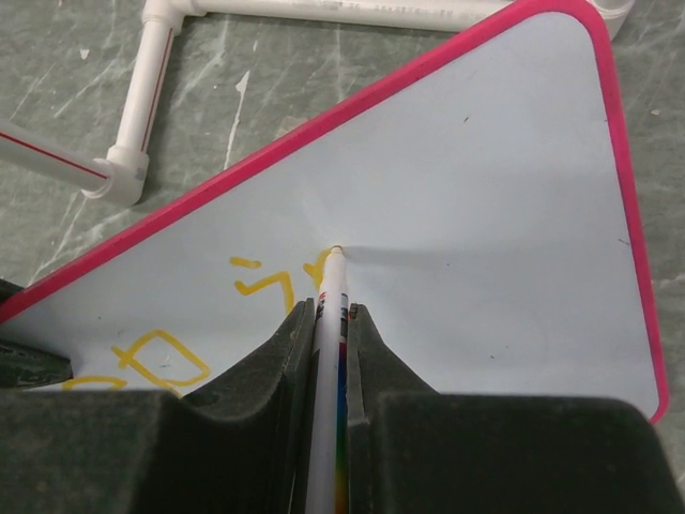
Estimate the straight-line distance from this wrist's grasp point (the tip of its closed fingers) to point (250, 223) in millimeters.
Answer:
51

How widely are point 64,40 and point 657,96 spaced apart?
0.540 meters

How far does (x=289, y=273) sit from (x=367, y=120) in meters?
0.068

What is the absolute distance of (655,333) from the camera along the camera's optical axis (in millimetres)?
237

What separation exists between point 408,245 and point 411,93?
0.059 m

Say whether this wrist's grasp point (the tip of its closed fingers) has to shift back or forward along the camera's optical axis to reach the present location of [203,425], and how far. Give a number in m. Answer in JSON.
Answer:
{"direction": "back", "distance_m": 0.110}

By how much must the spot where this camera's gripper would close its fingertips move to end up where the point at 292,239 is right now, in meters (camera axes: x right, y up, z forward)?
(-0.016, 0.025, 0.032)

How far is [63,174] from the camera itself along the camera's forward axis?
1.099 ft

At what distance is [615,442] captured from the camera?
32mm

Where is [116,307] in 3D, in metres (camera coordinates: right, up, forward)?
(-0.090, -0.020, 0.185)

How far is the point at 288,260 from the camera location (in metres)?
0.186

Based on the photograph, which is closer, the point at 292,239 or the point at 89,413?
the point at 89,413

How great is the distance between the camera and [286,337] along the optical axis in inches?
4.17

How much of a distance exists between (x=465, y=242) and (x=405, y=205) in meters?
0.032

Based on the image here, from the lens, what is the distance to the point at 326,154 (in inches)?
6.56

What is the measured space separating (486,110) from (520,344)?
0.394ft

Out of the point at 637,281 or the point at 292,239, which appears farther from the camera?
the point at 637,281

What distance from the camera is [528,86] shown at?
162mm

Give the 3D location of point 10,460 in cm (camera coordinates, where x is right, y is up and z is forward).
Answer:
(-2.3, -1.4, 3.2)

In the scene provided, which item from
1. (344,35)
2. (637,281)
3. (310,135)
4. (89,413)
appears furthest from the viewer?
(344,35)

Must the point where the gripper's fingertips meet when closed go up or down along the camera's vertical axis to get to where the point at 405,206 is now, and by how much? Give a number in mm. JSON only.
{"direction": "up", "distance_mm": 38}

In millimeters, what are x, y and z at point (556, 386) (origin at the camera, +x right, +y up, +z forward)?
(115, -69, 247)

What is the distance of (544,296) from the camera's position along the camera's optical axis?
215 millimetres

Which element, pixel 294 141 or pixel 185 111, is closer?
pixel 294 141

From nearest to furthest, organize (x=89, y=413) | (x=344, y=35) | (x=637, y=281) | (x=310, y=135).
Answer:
(x=89, y=413) < (x=310, y=135) < (x=637, y=281) < (x=344, y=35)

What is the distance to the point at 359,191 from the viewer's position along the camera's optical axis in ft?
0.572

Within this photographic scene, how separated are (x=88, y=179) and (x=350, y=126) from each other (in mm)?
278
